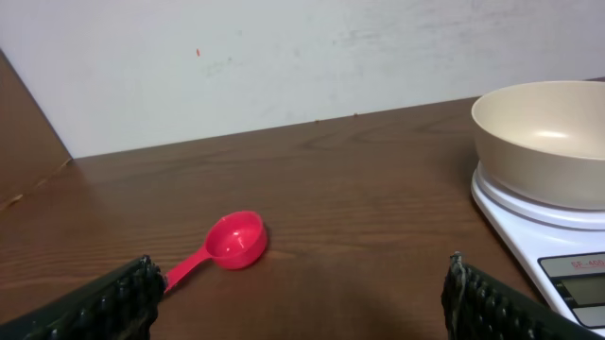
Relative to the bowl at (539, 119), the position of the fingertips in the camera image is lower.
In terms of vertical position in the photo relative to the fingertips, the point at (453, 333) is further down.
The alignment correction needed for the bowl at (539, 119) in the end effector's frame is 26 cm right and 3 cm down.
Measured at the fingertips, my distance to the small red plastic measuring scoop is 26 cm.
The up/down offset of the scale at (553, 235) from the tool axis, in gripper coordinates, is 9 cm down.
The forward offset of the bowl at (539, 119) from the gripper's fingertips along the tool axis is 26 cm.
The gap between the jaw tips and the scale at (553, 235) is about 27 cm.
